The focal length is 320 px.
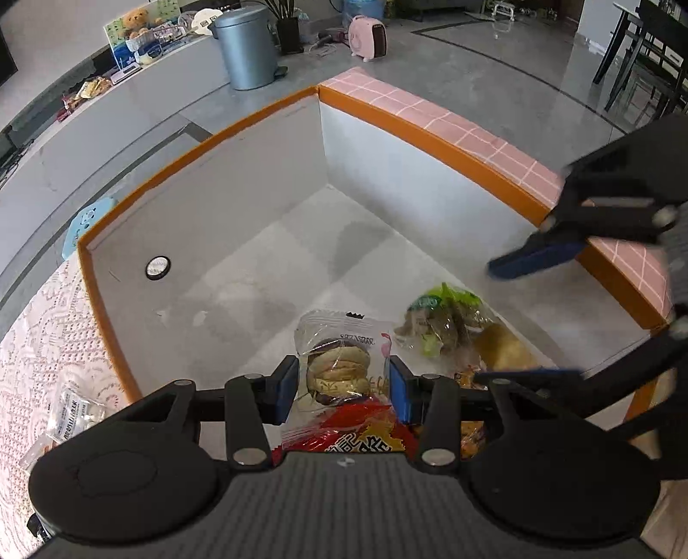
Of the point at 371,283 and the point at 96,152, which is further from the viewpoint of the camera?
the point at 96,152

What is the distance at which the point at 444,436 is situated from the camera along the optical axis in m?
0.07

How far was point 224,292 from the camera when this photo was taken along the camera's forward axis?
26.0 cm

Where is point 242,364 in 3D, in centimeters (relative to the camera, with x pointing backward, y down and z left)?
(-23.1, 5.8, 7.7)

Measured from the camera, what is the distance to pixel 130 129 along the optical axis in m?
1.10

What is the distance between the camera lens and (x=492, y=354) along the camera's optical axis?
0.674ft

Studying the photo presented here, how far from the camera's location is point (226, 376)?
22.7 cm

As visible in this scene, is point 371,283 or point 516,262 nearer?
point 516,262

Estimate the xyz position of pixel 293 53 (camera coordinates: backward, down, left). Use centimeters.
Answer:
(-146.3, -135.0, 29.4)

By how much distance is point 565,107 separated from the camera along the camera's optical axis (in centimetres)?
115.0

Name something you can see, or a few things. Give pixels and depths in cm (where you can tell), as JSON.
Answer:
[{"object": "round snap", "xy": [158, 268], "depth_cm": 22.5}, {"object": "small clear packet", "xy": [73, 413]}, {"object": "box floor", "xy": [301, 258], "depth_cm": 27.4}, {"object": "round sandwich biscuit", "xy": [340, 370], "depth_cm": 14.2}, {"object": "grey bin", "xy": [247, 47], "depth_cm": 107.9}, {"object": "fabric storage box", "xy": [430, 142], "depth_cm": 18.7}]

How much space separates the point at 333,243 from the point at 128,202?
0.17m

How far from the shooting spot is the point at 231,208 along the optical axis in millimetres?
247

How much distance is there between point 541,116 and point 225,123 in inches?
54.28

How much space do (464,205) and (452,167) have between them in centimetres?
3.0

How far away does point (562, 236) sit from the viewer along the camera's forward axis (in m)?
0.12

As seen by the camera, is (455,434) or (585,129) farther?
(585,129)

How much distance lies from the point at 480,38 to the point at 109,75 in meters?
2.35
